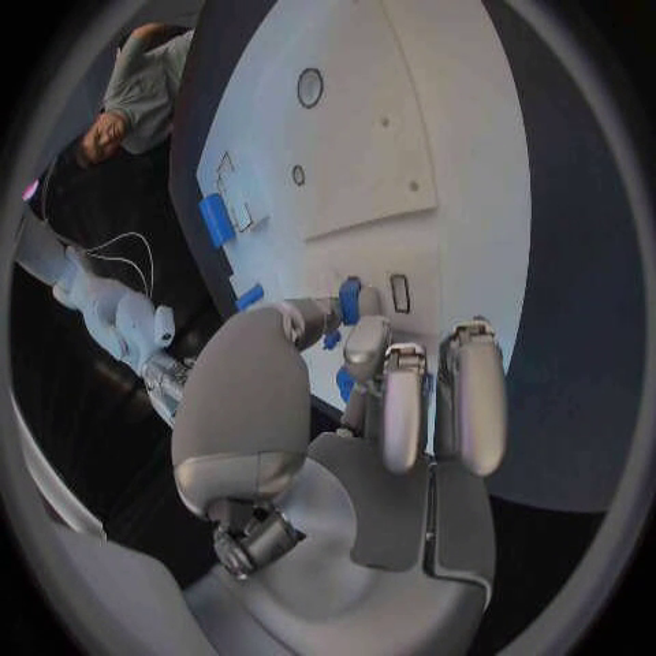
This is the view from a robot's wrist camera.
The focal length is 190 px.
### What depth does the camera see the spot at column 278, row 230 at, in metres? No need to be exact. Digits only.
0.17

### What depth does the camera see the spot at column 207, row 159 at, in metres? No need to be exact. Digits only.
0.18

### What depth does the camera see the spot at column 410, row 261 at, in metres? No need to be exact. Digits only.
0.11

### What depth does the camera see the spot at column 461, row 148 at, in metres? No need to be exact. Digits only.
0.06

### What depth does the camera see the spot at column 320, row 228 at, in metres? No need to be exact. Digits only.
0.13

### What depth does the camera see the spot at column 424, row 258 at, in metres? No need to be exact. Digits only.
0.10

